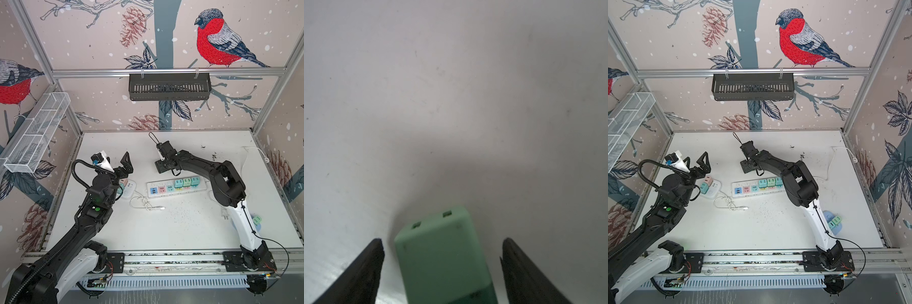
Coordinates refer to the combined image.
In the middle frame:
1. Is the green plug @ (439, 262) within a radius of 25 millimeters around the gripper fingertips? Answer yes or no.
yes
